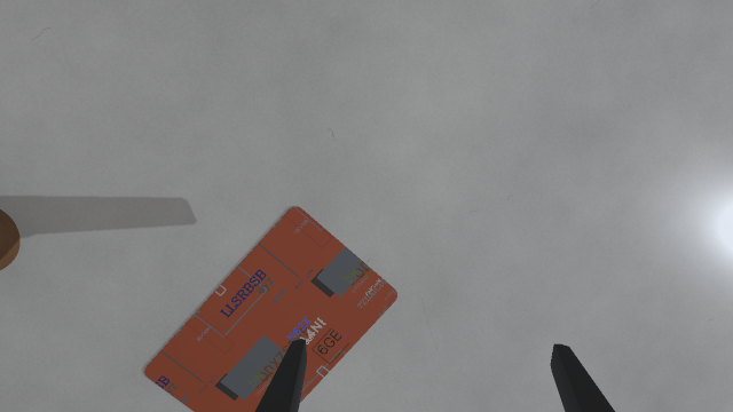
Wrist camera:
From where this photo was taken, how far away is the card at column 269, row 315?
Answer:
Approx. 22 centimetres
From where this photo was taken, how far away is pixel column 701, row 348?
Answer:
Approx. 24 centimetres
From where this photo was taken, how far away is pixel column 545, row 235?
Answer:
Approx. 22 centimetres
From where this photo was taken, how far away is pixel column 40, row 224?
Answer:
Approx. 20 centimetres
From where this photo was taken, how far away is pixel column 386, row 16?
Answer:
Approx. 20 centimetres
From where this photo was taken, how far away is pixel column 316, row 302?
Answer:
Approx. 22 centimetres
